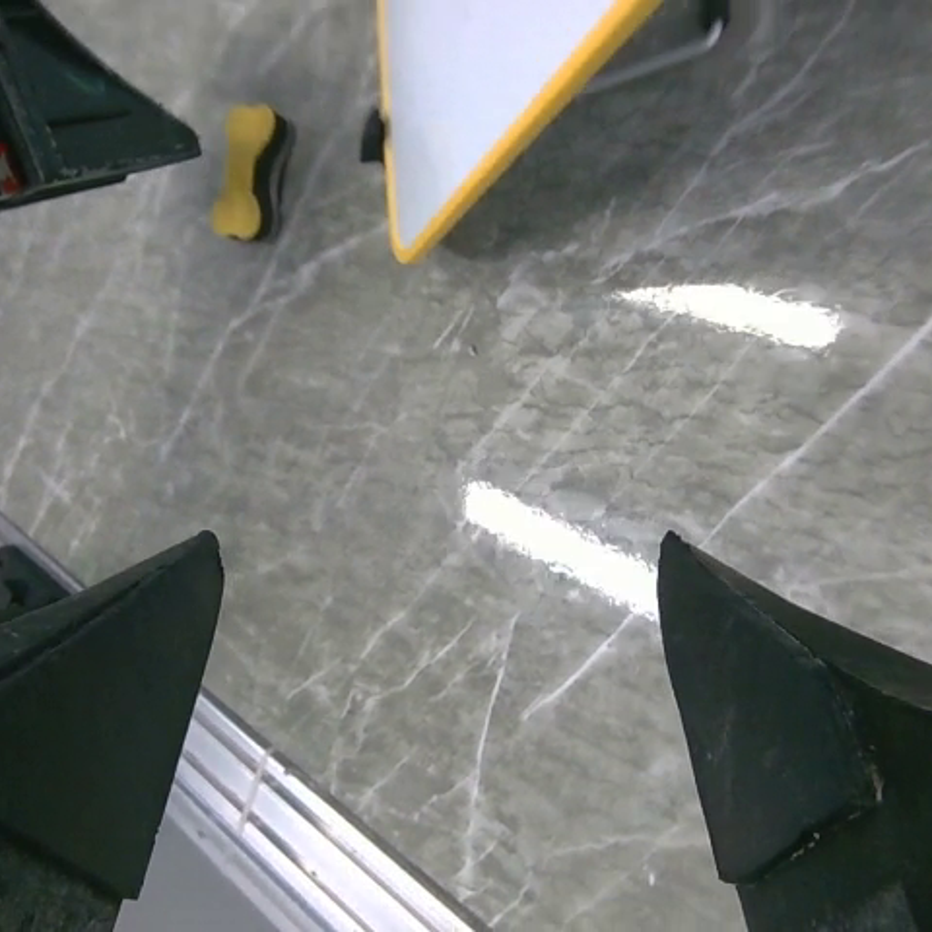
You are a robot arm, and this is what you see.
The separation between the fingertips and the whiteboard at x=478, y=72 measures 18.0 centimeters.
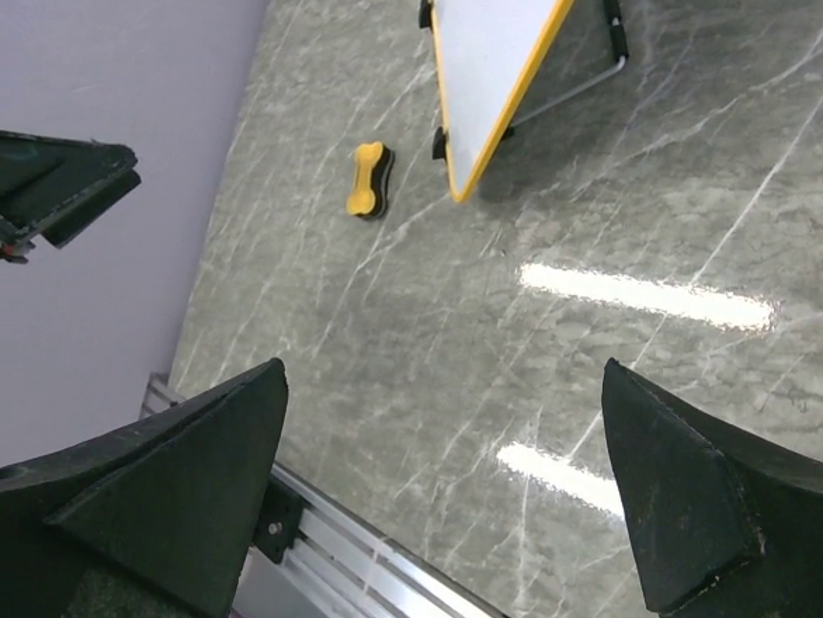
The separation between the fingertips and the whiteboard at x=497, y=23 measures 27.8 centimeters.
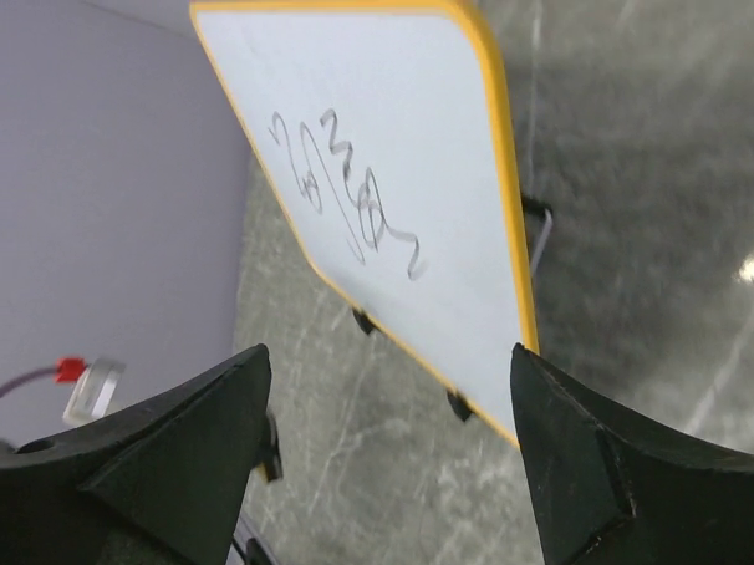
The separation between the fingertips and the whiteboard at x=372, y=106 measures 13.9 centimeters.
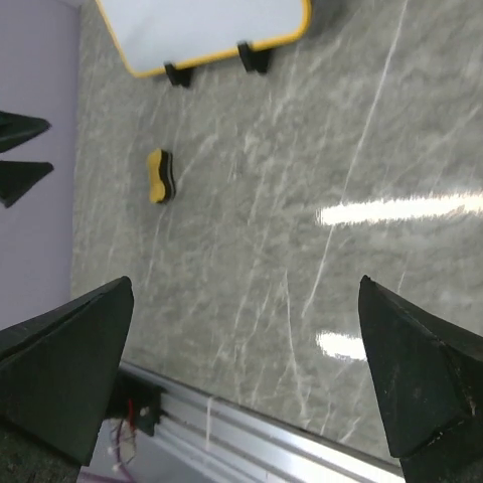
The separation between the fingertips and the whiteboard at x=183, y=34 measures 41.2 centimeters.
